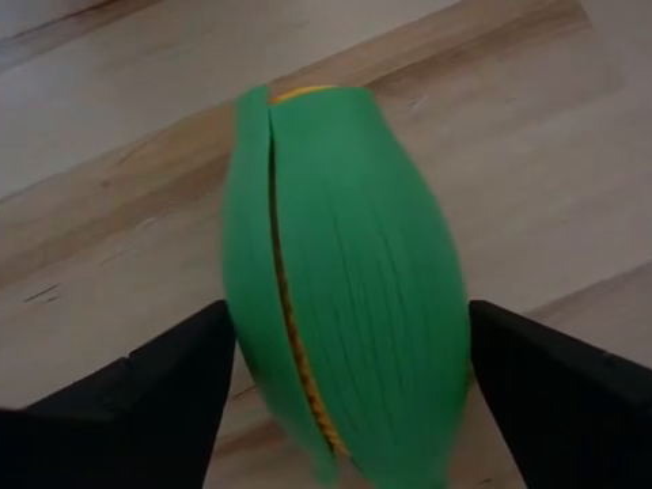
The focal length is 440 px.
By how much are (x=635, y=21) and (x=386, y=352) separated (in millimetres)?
127

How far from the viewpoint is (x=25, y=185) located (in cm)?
13.1

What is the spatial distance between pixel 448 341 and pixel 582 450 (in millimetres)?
28

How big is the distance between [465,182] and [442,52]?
0.041 m

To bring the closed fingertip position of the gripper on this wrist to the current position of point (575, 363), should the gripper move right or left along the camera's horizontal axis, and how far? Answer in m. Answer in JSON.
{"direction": "right", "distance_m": 0.033}

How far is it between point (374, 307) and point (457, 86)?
0.263 ft

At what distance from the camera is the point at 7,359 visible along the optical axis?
12.2 cm

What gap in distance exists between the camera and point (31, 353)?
0.122 meters

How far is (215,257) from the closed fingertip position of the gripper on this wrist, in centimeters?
4.4

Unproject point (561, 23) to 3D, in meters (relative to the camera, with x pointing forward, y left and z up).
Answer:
(0.133, -0.070, 0.066)

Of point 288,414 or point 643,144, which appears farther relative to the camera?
point 643,144

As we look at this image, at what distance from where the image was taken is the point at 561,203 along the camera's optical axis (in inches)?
4.86

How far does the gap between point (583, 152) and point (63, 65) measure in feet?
0.528

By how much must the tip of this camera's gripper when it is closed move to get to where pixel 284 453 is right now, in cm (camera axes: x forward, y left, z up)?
(0.5, 1.8, -3.5)

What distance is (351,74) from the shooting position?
0.437 feet

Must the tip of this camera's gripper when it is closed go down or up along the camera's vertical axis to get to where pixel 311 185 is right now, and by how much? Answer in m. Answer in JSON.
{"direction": "up", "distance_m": 0.032}

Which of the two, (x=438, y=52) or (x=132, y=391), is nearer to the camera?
(x=132, y=391)

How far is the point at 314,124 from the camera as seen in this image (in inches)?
3.59

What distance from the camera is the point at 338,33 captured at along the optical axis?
5.34 inches

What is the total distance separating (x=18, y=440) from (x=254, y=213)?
0.189 feet

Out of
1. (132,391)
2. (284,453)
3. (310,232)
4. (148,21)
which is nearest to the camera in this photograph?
(132,391)

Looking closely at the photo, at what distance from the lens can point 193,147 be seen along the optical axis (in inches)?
5.16

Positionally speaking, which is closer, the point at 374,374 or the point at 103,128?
the point at 374,374

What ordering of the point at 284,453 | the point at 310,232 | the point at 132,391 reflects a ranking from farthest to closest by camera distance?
the point at 284,453 → the point at 310,232 → the point at 132,391

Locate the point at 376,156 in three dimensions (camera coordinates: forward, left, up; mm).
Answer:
(91, -10, 18)

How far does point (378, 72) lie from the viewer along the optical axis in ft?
0.436

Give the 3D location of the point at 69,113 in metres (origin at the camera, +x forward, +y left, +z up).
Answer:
(0.135, 0.080, 0.041)
